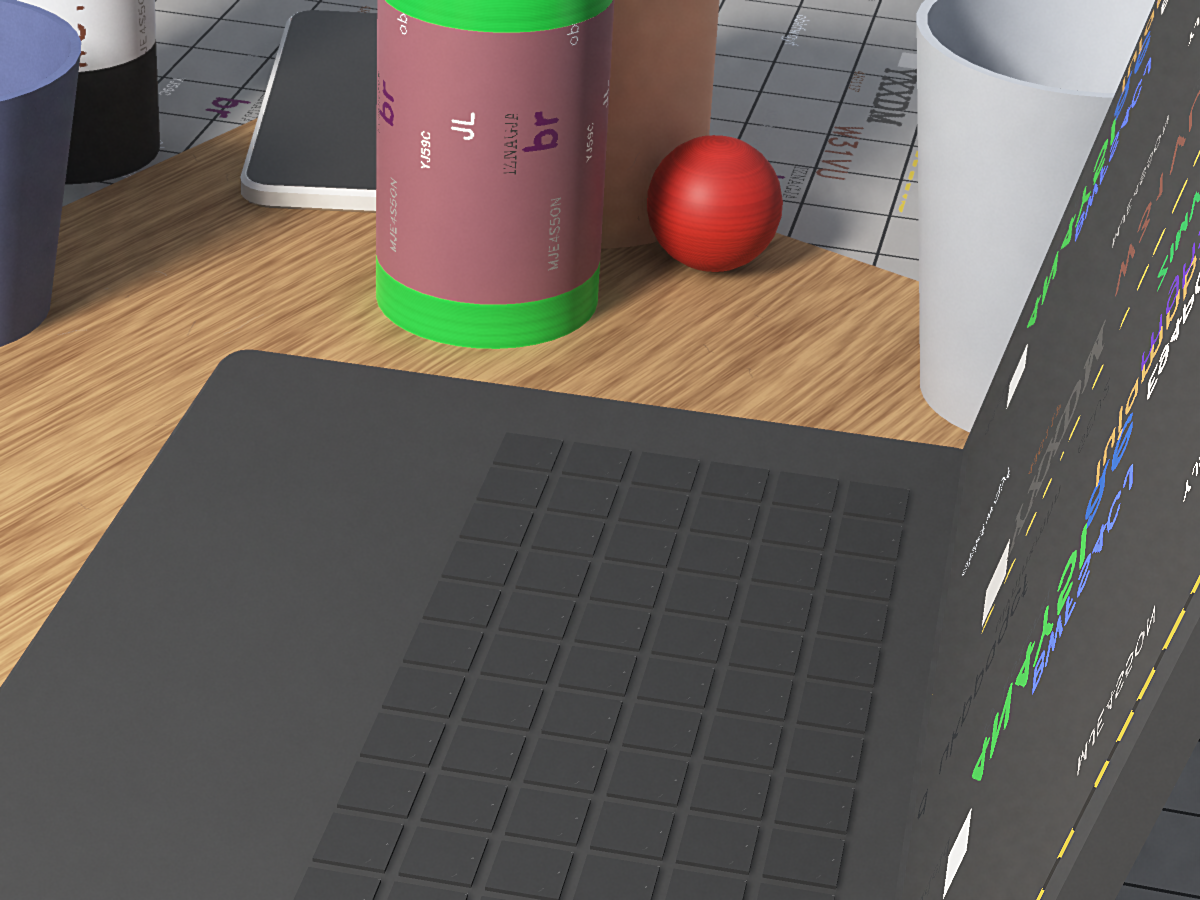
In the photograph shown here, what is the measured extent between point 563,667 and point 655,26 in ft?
0.862

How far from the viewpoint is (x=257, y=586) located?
658 millimetres

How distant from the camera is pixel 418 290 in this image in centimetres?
79.1

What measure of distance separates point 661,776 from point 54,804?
13.5cm

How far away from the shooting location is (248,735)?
606 millimetres

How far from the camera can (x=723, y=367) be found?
79.2cm

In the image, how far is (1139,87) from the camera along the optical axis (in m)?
0.630

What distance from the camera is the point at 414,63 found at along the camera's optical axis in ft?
2.481

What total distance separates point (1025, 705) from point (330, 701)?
0.193 m

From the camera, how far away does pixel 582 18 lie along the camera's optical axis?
752 millimetres

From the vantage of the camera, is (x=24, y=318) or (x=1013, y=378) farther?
(x=24, y=318)

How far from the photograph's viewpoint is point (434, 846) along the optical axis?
574 millimetres

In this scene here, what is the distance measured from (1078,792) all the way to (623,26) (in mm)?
450

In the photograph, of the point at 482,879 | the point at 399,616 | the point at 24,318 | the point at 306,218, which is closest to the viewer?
the point at 482,879

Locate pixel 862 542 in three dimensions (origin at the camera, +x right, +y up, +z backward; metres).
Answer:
(0.068, -0.024, -0.688)

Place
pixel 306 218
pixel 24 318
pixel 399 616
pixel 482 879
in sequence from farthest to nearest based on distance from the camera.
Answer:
pixel 306 218 > pixel 24 318 > pixel 399 616 > pixel 482 879

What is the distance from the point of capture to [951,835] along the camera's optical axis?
519mm

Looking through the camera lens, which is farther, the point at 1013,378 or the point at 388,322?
the point at 388,322

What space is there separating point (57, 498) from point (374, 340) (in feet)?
0.406

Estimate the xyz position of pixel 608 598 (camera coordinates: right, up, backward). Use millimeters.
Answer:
(2, -37, -660)

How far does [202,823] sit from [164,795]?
0.044ft

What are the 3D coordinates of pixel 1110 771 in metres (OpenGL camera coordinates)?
(0.076, -0.048, -0.396)

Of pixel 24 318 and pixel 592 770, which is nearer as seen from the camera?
pixel 592 770
